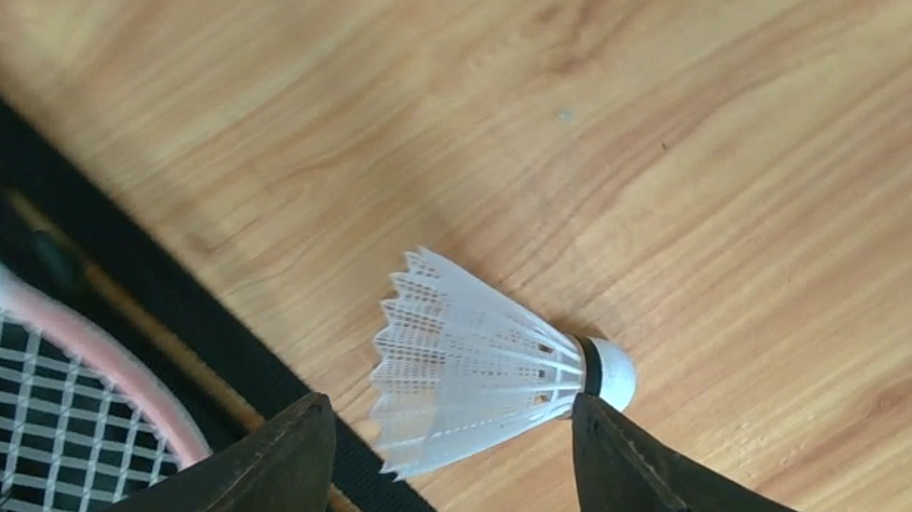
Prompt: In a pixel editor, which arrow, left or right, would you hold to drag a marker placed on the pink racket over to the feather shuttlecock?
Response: Right.

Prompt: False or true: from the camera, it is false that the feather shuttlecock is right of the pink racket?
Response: False.

